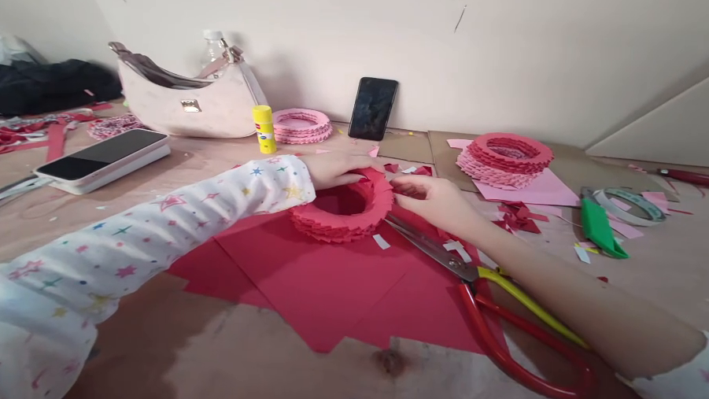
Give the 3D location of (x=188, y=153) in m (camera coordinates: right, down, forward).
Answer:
(-0.298, -0.107, 0.413)

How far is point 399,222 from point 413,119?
35.9cm

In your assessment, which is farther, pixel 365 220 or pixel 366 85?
pixel 366 85

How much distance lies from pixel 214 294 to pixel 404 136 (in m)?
0.487

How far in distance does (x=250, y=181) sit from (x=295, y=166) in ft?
0.162

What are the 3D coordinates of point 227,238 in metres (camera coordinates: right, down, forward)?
(-0.149, 0.059, 0.298)

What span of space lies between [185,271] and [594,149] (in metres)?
0.795

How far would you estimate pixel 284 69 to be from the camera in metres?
0.457

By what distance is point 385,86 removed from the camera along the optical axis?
443mm

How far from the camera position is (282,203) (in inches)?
10.36

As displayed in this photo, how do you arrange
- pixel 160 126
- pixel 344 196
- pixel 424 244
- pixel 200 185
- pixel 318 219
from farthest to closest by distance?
pixel 160 126 > pixel 344 196 > pixel 424 244 > pixel 318 219 > pixel 200 185

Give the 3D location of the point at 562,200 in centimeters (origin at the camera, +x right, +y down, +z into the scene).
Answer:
(33.7, -0.1, 43.1)

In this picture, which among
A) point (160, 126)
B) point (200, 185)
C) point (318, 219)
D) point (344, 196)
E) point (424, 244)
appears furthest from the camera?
point (160, 126)

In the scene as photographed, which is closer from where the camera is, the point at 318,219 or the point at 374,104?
the point at 318,219

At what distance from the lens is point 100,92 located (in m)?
0.561

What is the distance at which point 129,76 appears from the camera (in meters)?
0.343

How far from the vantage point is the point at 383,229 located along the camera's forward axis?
0.331 meters

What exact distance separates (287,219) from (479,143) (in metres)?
0.348

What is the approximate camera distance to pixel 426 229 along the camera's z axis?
0.347 m

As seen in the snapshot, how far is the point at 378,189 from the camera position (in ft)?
0.995

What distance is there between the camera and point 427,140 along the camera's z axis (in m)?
0.533

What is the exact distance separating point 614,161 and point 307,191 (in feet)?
2.239
